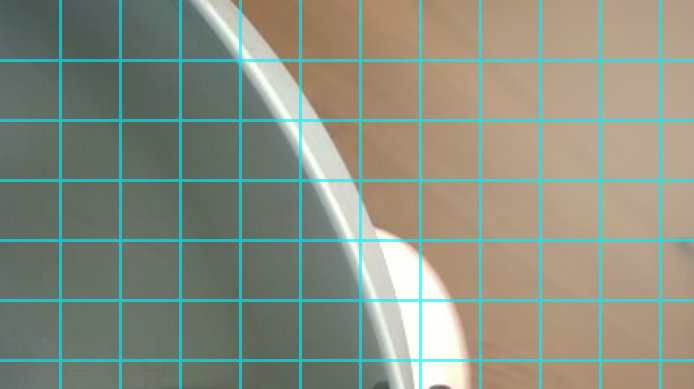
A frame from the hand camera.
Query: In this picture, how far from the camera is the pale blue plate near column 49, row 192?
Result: Roughly 12.7 centimetres
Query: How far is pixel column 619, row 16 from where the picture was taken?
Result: Roughly 51.8 centimetres
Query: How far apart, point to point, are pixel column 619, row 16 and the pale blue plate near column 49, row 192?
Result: Roughly 51.0 centimetres
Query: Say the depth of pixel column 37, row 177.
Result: Roughly 12.8 centimetres
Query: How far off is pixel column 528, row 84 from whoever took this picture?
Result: Roughly 61.6 centimetres
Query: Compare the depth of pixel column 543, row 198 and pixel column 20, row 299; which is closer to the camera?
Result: Pixel column 20, row 299
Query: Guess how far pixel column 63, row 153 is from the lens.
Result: Roughly 12.6 centimetres
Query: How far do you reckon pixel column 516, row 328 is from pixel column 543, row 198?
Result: Roughly 14.0 centimetres
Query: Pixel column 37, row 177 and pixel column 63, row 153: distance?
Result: Roughly 0.8 centimetres
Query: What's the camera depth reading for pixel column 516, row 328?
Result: Roughly 52.4 centimetres
